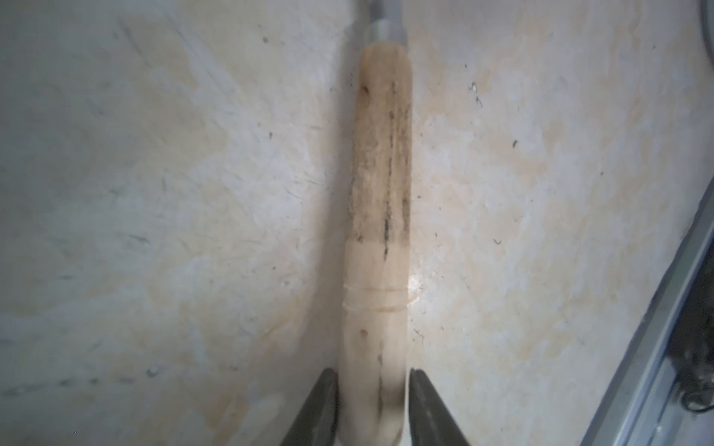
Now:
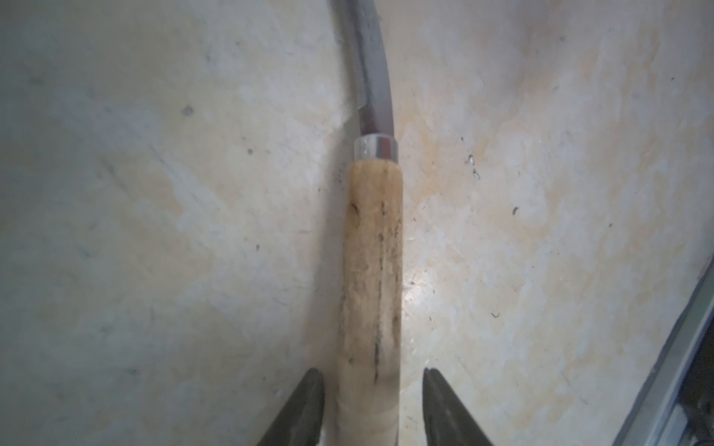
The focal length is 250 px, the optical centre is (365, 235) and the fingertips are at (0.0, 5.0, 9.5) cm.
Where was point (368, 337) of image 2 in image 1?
[378, 213]
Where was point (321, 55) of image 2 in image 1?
out of view
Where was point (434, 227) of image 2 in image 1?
[440, 146]
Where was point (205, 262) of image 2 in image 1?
[218, 141]
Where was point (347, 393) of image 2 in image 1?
[355, 272]
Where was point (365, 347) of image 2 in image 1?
[374, 222]
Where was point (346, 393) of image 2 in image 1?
[354, 273]
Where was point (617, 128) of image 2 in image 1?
[606, 82]
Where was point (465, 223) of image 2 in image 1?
[468, 147]
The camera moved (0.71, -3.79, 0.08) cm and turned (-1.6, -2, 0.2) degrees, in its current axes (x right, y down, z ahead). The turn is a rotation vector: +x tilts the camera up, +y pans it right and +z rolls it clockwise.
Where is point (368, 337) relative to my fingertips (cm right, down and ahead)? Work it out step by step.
In image 1: (378, 213)
Lens distortion: small
With the camera's turn undone = (378, 213) rotated by (1.6, 2, -0.2) degrees = (387, 206)
Shift in y = 206 - 337 = -131 px
Pixels from centre = 206 - 235 = -29 px
Depth = (focal length * move down - pixels from centre * move ahead) / shift = (250 * (-3.79) - (-29) * 0.08) / (-131) = (-947.5 - (-2.32)) / (-131) = -945.18 / (-131) = 7.2 cm
Right of the camera ≈ 0.1 cm
Down from the camera ≈ 2.7 cm
Offset = (right, down, depth) - fingertips = (0.1, 2.7, 7.2) - (0.0, 5.0, 9.5) = (0.1, -2.3, -2.3) cm
Between the fingers? no
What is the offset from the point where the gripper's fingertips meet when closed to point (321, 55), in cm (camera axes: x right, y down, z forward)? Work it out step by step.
In image 1: out of view, so can't triangulate
Estimated depth ≈ 8.9 cm
Right of the camera ≈ -1.6 cm
Down from the camera ≈ -6.0 cm
Offset = (right, down, depth) - fingertips = (-1.6, -6.0, 8.9) - (0.0, 5.0, 9.5) = (-1.6, -11.0, -0.6) cm
Between the fingers? no
